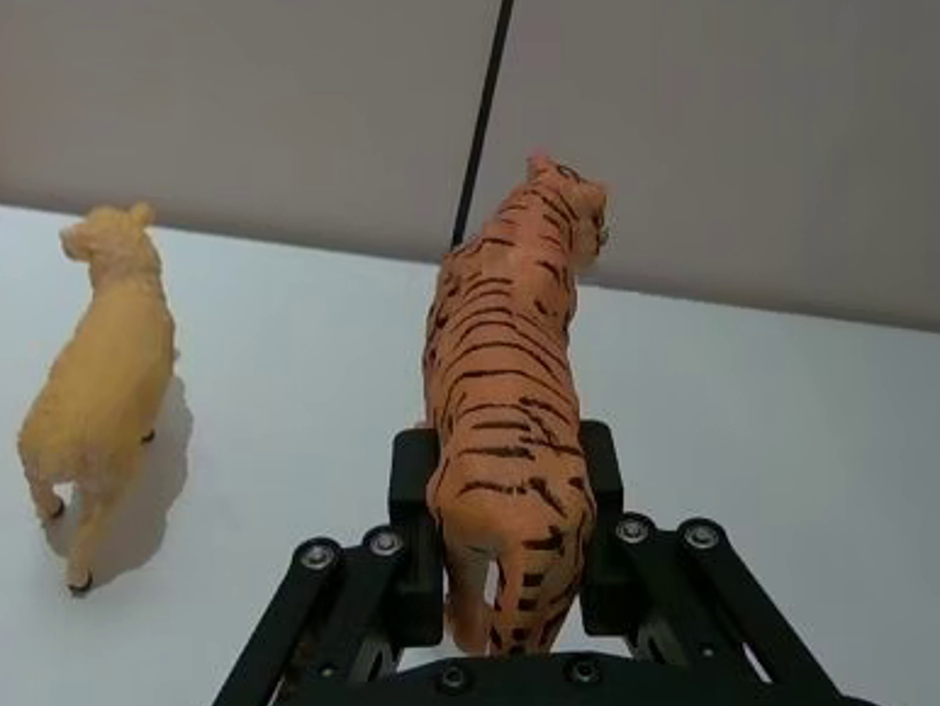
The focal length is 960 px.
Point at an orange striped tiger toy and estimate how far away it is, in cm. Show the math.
Position in the image: (517, 376)
Endpoints: (425, 402), (581, 409)
Size in pixels = sqrt((581 - 425)**2 + (409 - 402)**2) = 156 px
Real size ~ 2.6 cm
Distance = focal length * real size / size in pixels = 960 * 2.6 / 156 = 16.0 cm
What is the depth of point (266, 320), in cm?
36.2
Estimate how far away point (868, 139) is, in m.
0.413
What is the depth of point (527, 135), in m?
0.399
